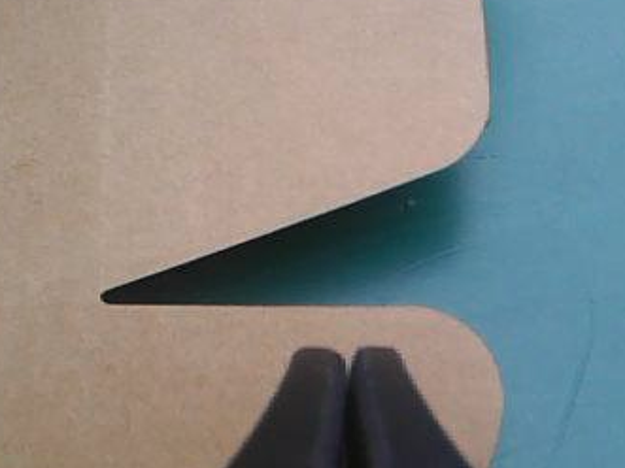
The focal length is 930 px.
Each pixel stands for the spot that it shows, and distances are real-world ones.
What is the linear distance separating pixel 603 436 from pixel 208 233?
10.8 cm

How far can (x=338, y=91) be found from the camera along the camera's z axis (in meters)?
0.236

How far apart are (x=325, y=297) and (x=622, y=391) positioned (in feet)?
0.255

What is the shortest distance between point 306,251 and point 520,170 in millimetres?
63

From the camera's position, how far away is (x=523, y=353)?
0.238 metres

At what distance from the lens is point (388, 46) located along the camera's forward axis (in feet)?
0.779

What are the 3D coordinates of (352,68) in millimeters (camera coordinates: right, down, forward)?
(10, -43, 238)

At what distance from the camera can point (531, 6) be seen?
279 millimetres

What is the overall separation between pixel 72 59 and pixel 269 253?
76 mm

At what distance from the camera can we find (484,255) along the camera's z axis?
24.8cm

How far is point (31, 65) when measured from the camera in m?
0.257

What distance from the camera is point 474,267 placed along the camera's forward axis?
9.74 inches

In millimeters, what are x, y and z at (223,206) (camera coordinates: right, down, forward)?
(-22, -7, 232)

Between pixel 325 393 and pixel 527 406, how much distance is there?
0.141 meters

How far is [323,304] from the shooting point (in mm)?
248

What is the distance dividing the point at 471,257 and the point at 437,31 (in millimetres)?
61

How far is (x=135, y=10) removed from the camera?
0.256 metres

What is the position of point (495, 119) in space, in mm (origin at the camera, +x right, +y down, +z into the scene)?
(53, -33, 265)
